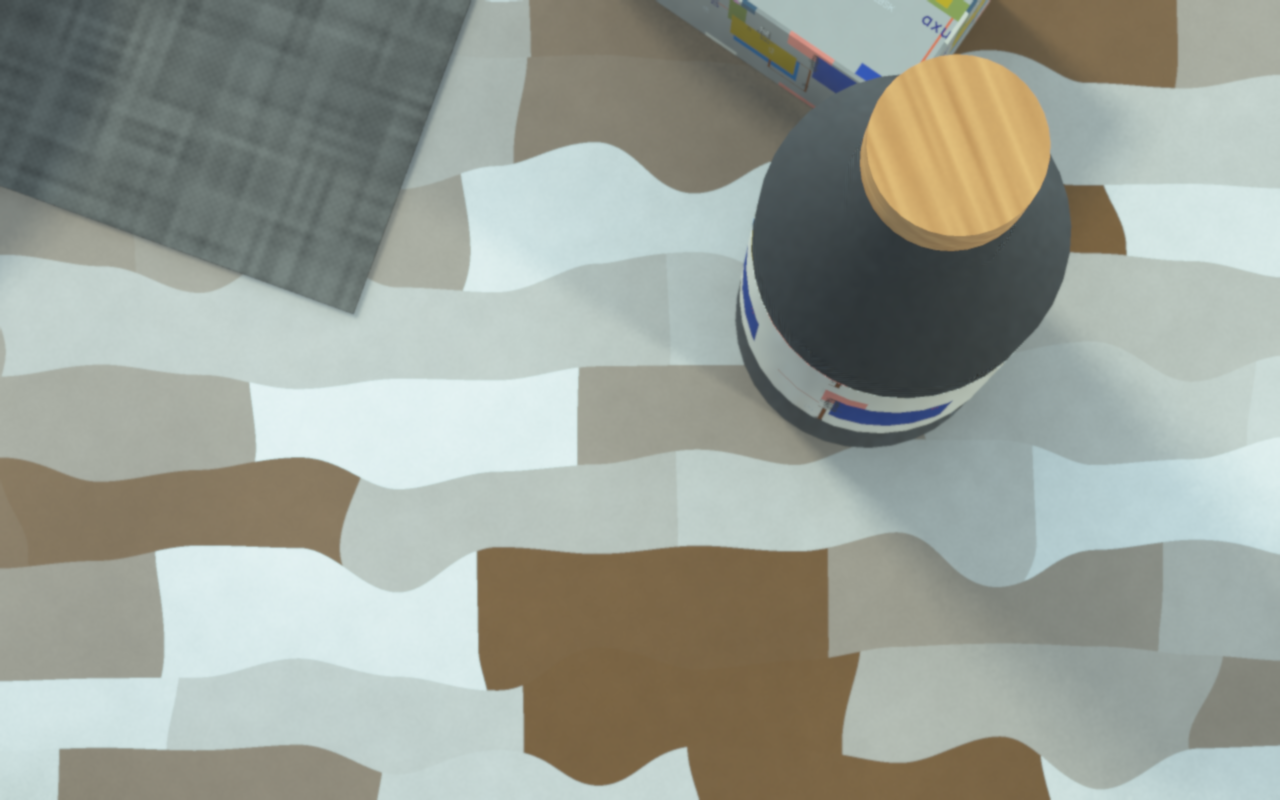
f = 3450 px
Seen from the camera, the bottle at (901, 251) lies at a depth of 592 millimeters.
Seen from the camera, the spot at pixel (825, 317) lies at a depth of 640 millimeters.
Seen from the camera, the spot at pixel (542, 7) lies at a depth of 799 millimeters.
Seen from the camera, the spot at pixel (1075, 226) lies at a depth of 794 millimeters.
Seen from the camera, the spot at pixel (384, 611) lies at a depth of 786 millimeters.
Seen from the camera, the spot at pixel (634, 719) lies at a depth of 783 millimeters.
